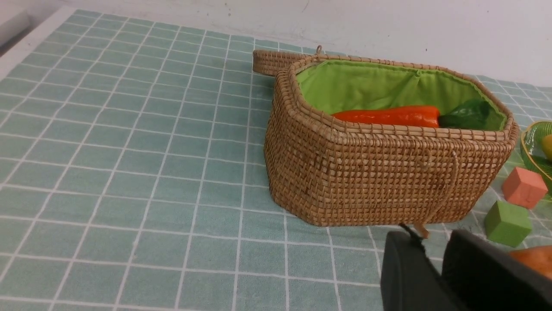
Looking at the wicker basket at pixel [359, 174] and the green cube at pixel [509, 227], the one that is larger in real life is the wicker basket.
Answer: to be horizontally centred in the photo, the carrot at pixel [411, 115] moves left.
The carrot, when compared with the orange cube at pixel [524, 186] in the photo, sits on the left.
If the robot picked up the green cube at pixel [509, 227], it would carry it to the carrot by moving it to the left in the frame.
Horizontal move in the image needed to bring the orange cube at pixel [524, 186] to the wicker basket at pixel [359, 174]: left.
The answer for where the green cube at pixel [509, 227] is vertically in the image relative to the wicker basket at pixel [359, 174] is down.
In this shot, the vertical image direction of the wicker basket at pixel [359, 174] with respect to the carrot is down.
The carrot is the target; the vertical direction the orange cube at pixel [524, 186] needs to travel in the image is up.
